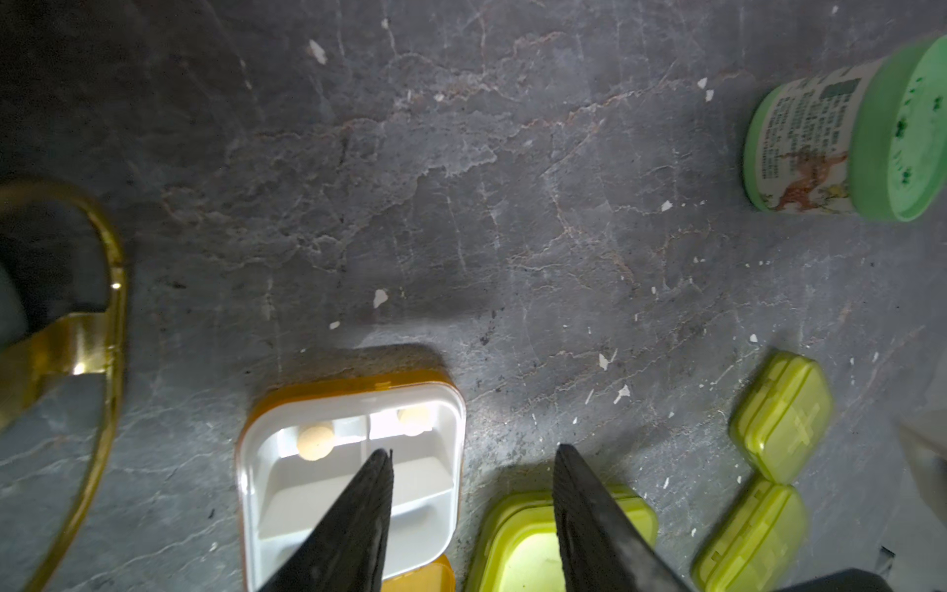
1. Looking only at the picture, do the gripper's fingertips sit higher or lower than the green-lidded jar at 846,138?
lower
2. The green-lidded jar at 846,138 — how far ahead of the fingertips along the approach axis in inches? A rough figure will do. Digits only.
3
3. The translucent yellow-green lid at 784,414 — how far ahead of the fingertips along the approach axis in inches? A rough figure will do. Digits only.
3
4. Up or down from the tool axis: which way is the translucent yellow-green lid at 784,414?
down
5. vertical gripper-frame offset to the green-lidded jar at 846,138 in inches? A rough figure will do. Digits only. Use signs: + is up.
3
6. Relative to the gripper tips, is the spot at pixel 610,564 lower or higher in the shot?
lower
